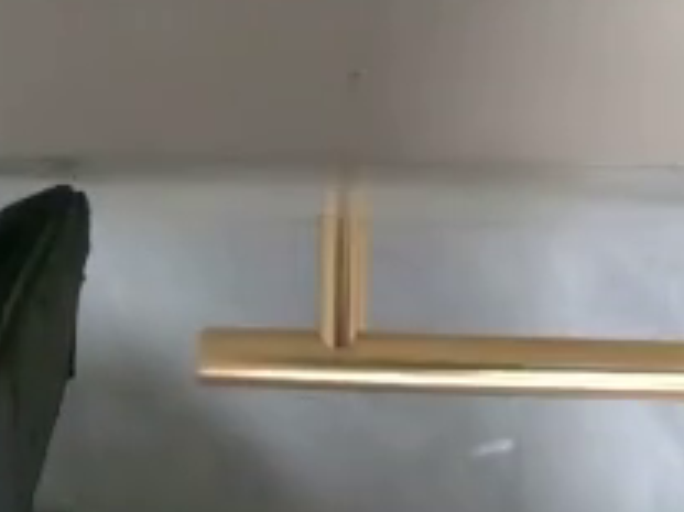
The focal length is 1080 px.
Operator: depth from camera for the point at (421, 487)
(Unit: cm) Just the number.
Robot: 66
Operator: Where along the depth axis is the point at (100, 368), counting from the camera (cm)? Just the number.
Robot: 68
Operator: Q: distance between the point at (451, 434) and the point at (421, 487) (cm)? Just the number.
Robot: 4
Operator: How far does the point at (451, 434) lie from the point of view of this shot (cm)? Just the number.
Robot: 66
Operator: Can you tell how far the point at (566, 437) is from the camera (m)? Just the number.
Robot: 0.66
